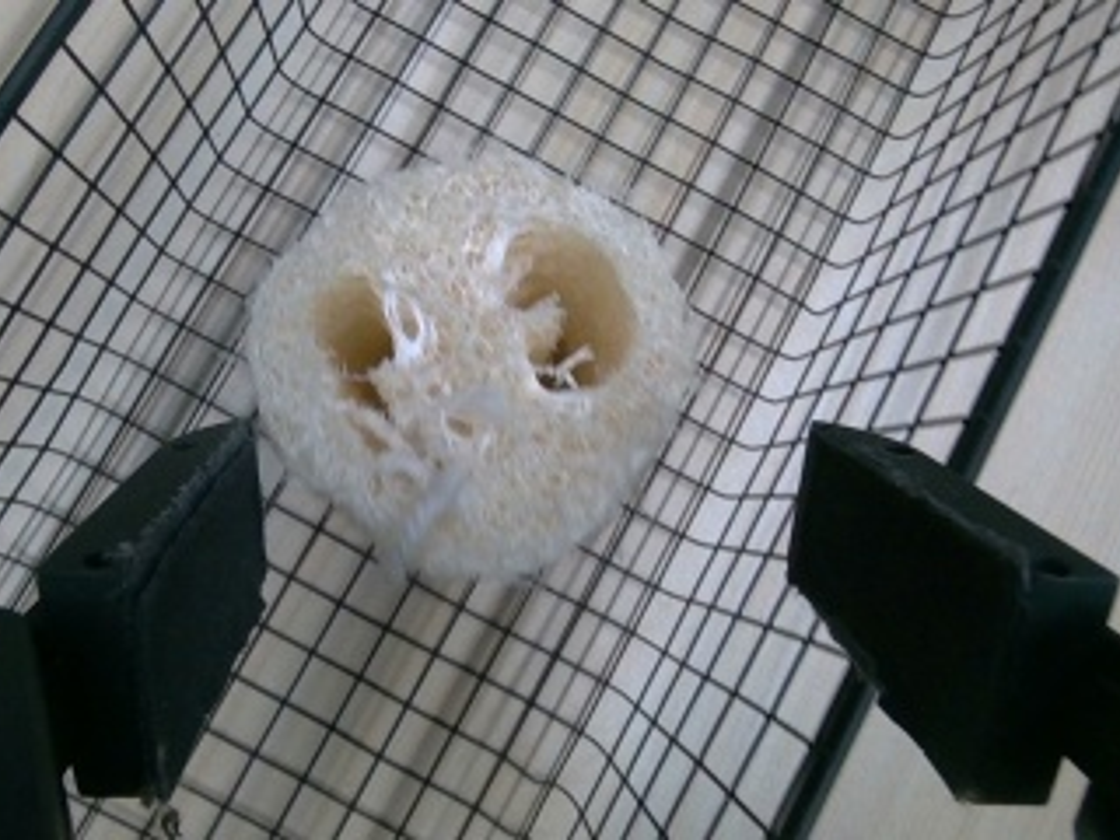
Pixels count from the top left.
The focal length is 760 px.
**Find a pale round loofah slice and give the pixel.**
474,358

